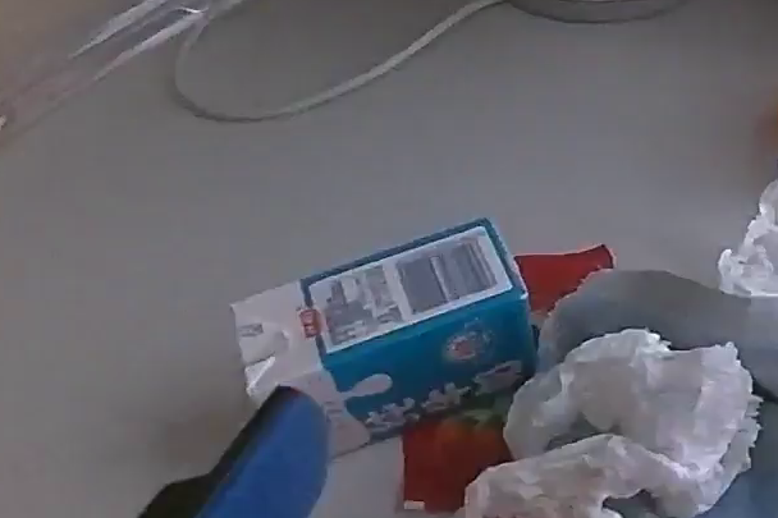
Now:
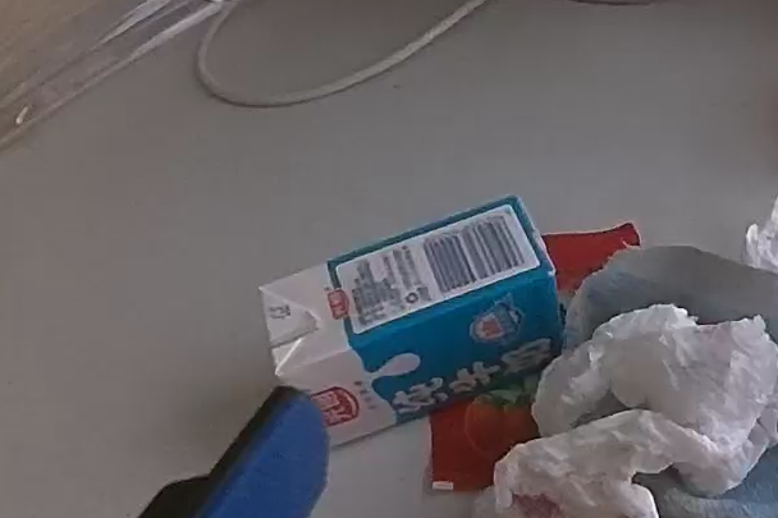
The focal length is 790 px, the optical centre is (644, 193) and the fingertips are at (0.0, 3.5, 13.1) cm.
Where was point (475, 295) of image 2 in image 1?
[448, 317]
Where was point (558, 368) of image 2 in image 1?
[530, 391]
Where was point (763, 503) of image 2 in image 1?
out of view
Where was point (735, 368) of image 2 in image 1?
[705, 394]
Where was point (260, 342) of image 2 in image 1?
[231, 360]
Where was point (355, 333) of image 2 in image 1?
[327, 352]
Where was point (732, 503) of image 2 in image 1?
out of view
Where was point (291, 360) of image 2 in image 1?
[262, 379]
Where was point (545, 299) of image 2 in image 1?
[518, 321]
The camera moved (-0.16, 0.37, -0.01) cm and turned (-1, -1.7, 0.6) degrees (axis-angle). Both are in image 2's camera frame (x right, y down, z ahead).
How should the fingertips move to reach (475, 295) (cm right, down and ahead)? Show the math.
In image 1: (448, 317)
Lens distortion: too large to triangulate
Depth: about 26.2 cm
Right of the camera: about -5.7 cm
Down from the camera: about 3.5 cm
Offset = (right, down, depth) - fingertips = (-5.7, 3.5, 26.2) - (0.0, 3.5, 13.1) = (-5.7, 0.0, 13.1) cm
Would the fingertips close on that exact spot? no
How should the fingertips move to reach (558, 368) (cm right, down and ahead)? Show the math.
In image 1: (530, 391)
Lens distortion: too large to triangulate
Depth: about 26.2 cm
Right of the camera: about -2.9 cm
Down from the camera: about 6.0 cm
Offset = (right, down, depth) - fingertips = (-2.9, 6.0, 26.2) - (0.0, 3.5, 13.1) = (-2.9, 2.5, 13.1) cm
Would the fingertips close on that exact spot? no
